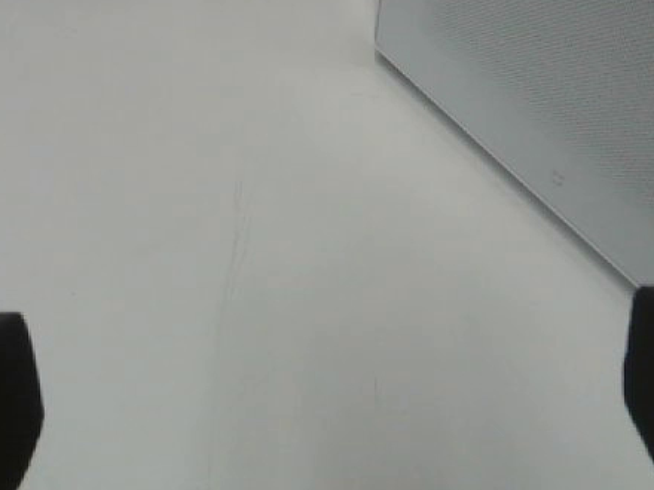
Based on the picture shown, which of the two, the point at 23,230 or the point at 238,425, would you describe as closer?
the point at 238,425

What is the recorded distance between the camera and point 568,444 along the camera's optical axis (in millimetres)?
370

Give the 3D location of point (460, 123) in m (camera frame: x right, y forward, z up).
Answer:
(0.091, 0.492, 0.082)

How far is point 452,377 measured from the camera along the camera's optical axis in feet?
1.27

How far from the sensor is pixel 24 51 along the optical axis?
0.53 metres

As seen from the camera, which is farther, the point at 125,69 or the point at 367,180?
the point at 125,69

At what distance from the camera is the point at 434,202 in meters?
0.46

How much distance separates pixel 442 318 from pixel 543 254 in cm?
7.8

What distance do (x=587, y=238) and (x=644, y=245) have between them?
4.0cm

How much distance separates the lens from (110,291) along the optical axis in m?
0.41

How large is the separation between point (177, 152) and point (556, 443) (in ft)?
0.93

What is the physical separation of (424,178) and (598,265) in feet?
0.38

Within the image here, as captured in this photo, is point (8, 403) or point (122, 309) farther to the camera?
point (122, 309)

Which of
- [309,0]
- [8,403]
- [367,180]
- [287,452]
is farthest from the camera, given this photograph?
[309,0]

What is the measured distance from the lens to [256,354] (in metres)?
0.39

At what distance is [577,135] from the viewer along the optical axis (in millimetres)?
405

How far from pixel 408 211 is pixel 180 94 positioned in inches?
7.23

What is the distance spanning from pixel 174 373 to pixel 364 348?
0.326 feet

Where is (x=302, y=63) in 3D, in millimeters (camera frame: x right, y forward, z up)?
(-18, 531, 134)

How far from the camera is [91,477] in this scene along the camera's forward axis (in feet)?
1.17

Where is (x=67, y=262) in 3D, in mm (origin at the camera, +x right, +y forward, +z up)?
(-148, 425, -9)

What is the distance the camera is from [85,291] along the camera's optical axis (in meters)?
0.41

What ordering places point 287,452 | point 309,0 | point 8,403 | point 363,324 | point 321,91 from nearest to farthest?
point 8,403
point 287,452
point 363,324
point 321,91
point 309,0
